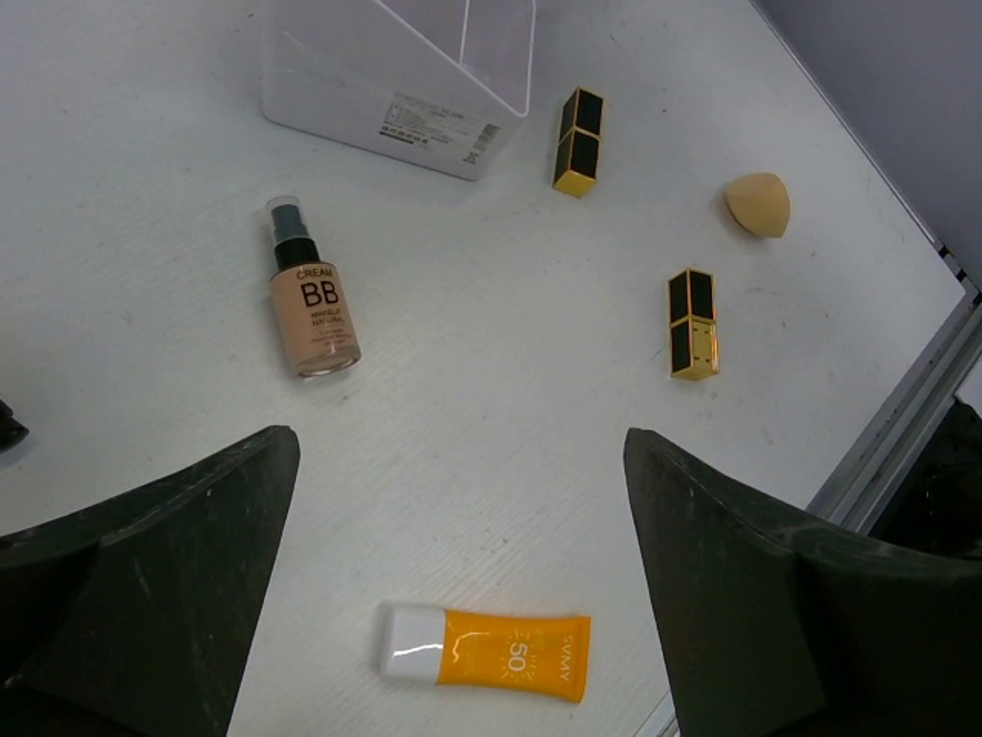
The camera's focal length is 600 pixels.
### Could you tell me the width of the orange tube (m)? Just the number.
0.034

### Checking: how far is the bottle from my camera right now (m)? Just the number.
0.303

